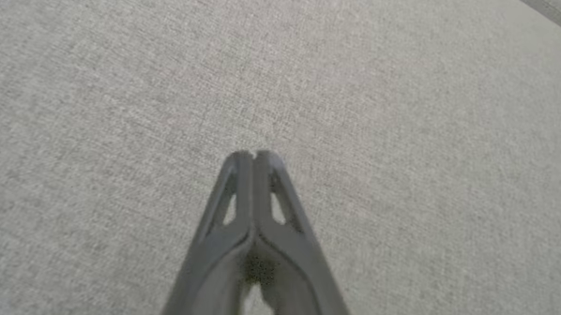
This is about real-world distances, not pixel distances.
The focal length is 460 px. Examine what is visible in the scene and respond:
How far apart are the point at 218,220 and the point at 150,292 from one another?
0.062 m

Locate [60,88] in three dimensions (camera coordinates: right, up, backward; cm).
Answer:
(-7.3, 2.3, -14.6)

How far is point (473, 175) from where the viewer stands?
219mm

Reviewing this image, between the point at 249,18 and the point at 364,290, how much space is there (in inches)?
4.83

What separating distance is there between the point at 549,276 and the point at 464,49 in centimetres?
13.6

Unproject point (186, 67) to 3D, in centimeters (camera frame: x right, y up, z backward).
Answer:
(-3.6, 3.4, -17.2)

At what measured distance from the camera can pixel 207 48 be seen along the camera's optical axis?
182mm

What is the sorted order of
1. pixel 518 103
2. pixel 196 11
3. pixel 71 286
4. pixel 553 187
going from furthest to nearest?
pixel 518 103 → pixel 553 187 → pixel 196 11 → pixel 71 286

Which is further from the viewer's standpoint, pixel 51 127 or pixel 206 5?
pixel 206 5

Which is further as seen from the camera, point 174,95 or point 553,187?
point 553,187

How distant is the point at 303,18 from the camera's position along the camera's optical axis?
22.0 cm

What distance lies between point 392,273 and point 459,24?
190 mm

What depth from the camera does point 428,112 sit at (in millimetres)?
227

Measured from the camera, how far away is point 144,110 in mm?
156

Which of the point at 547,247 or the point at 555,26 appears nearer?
the point at 547,247

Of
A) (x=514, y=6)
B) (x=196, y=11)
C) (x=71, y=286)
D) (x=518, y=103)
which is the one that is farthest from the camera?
(x=514, y=6)

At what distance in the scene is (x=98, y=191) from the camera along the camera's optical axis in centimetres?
13.8

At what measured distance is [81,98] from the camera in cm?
14.8

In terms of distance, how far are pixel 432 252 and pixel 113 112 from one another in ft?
0.431

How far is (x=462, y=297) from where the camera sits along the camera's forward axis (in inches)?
7.25

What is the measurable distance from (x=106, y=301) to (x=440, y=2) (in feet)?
0.890

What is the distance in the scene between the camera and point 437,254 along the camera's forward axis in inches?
7.38

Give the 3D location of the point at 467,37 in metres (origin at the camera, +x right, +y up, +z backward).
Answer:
(0.116, 0.075, -0.289)
